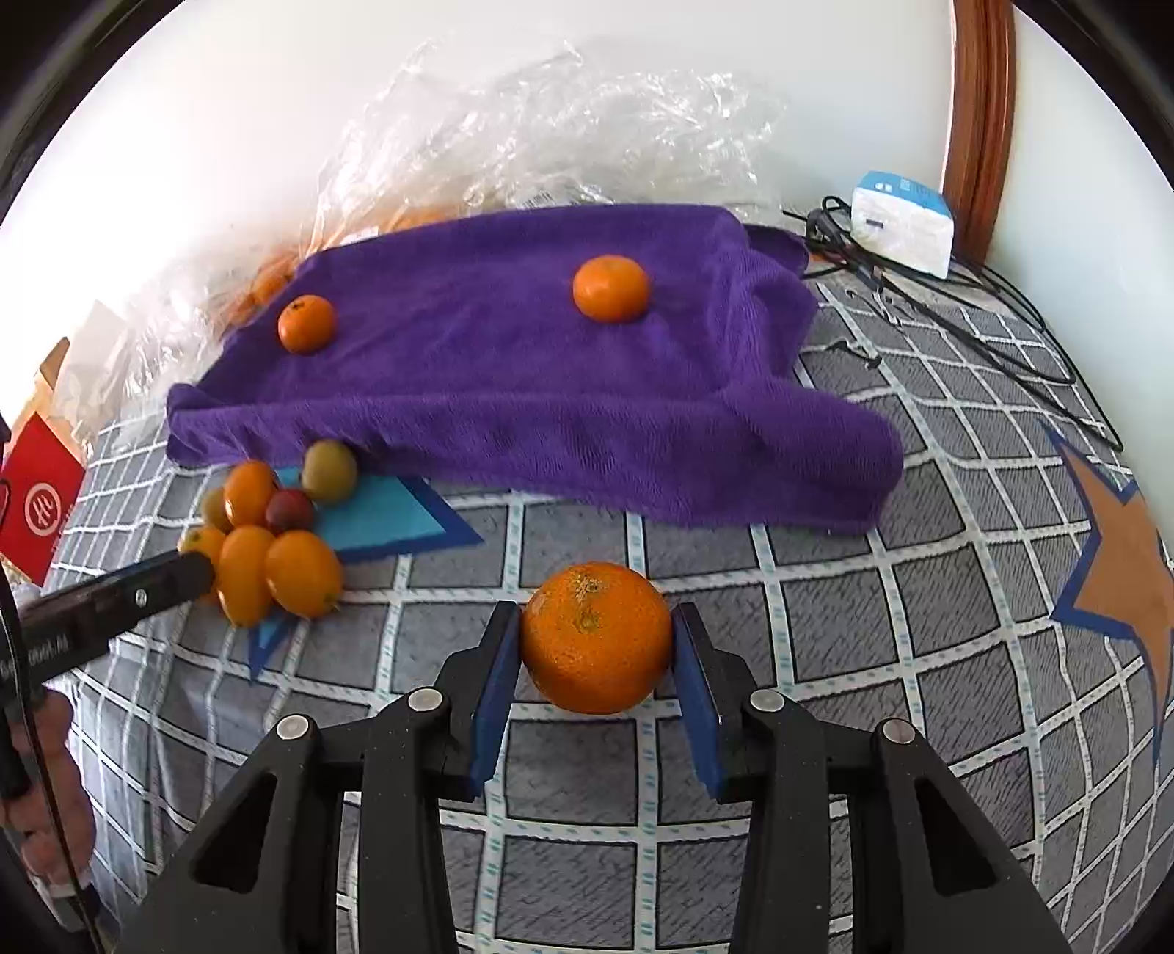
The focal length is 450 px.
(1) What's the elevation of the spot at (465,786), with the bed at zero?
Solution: ~5.5cm
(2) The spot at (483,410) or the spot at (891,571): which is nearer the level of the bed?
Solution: the spot at (891,571)
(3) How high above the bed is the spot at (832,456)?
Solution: ~2.8cm
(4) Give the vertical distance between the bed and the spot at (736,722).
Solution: ~4.7cm
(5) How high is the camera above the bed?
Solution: ~13.2cm
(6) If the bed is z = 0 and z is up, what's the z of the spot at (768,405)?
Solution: ~3.6cm
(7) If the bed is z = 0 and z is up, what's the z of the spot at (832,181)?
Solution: ~1.9cm
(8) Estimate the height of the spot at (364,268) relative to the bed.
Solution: ~2.4cm
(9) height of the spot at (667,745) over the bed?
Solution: ~0.0cm
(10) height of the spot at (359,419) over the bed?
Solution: ~3.2cm
